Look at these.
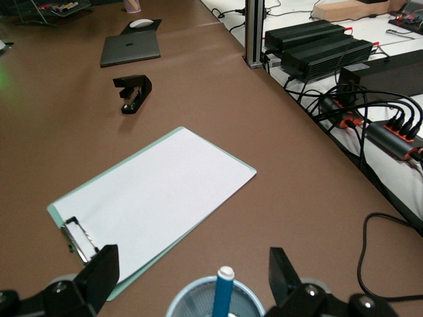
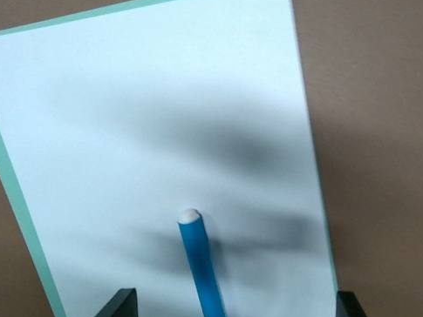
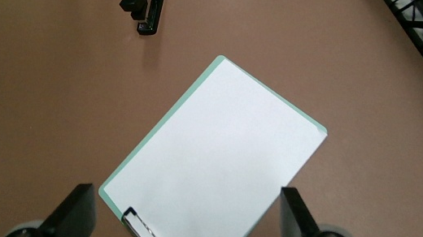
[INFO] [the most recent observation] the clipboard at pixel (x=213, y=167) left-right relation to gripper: Right.
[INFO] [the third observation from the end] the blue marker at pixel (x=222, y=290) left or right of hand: Right.
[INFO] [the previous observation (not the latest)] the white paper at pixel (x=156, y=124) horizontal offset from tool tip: 2.4 inches to the left.
